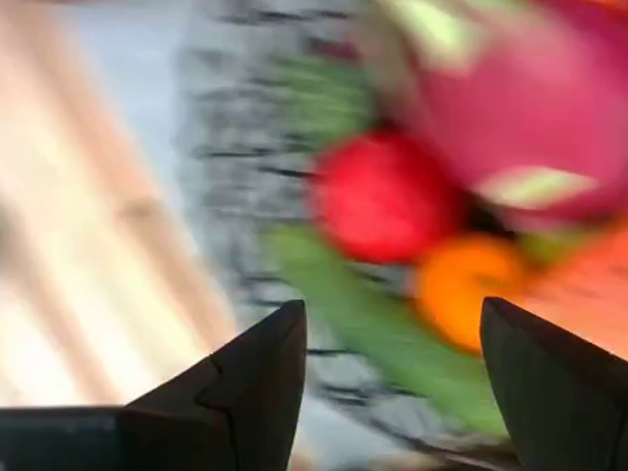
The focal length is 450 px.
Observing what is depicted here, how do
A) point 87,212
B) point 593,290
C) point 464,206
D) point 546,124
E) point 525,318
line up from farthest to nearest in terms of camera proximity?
point 87,212
point 464,206
point 593,290
point 546,124
point 525,318

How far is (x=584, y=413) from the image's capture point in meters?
0.062

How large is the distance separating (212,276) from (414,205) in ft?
0.632

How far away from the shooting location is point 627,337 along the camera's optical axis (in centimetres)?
17.8

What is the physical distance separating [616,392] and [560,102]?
124 millimetres

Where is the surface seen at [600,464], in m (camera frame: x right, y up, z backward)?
(0.040, -0.032, -0.059)

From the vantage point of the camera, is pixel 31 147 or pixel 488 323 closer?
pixel 488 323

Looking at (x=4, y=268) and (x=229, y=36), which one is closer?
(x=229, y=36)

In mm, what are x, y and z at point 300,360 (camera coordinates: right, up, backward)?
(-3, -26, -95)

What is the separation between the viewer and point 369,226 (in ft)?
0.744

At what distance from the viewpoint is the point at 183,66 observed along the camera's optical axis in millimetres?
327

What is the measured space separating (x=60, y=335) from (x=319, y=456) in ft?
0.813

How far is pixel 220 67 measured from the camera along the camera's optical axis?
0.320 meters

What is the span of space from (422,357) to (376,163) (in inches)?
4.06

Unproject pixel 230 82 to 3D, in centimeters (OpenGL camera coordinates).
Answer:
(-5.7, 10.6, -32.0)

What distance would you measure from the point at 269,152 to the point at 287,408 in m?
0.255

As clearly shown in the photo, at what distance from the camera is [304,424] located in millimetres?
363

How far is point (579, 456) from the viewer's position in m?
0.064

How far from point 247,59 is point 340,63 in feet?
0.276

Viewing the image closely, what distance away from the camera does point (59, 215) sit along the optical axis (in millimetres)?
382

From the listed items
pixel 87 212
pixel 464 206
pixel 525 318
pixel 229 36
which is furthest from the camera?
pixel 87 212

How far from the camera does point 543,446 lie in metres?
0.074

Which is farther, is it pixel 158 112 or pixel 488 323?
pixel 158 112
